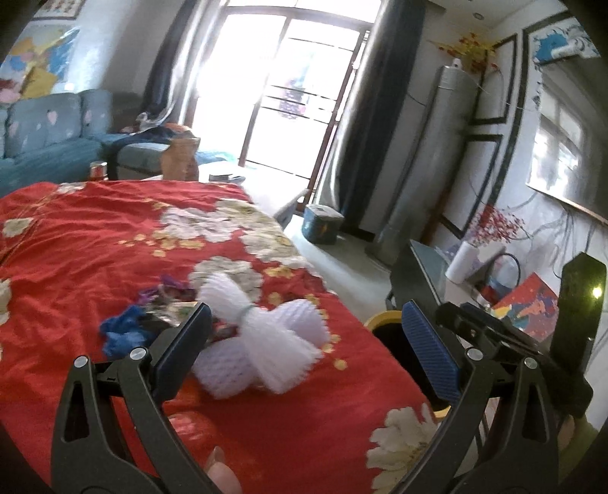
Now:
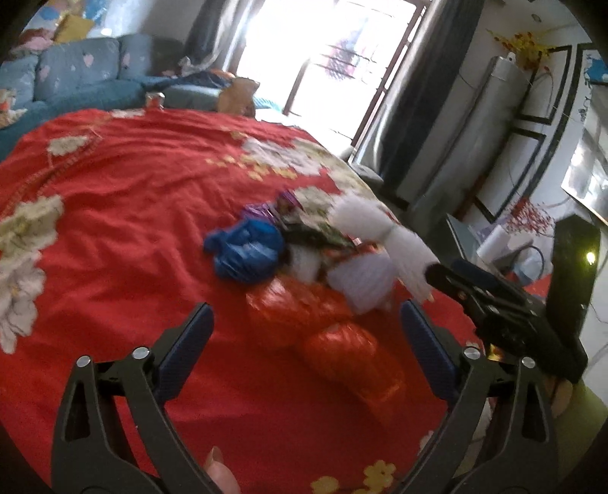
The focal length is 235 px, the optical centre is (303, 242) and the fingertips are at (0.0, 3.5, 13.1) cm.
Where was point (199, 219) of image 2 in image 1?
[100, 306]
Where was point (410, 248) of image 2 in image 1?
[261, 332]
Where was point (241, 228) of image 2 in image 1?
[124, 316]
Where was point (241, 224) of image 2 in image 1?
[125, 312]
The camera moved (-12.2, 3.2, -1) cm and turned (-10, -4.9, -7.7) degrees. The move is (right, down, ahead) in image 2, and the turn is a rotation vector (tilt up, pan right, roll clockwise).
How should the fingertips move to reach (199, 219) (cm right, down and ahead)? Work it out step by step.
Match in image 1: (100, 306)
Lens distortion: too large to triangulate
Depth by eye ≈ 23.3 cm
Right of the camera ≈ -11.2 cm
Down from the camera ≈ -2.5 cm
Offset = (right, down, depth) - fingertips = (-11.2, -2.5, 23.3) - (0.0, 3.5, 13.1) = (-11.2, -6.0, 10.2) cm
Between the fingers? no
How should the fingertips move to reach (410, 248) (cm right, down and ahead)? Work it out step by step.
Match in image 1: (261, 332)
Lens distortion: too large to triangulate
Depth by eye ≈ 19.6 cm
Right of the camera ≈ 9.7 cm
Down from the camera ≈ 0.6 cm
Offset = (right, down, depth) - fingertips = (9.7, 0.6, 19.6) - (0.0, 3.5, 13.1) = (9.7, -2.9, 6.5) cm
Between the fingers? no
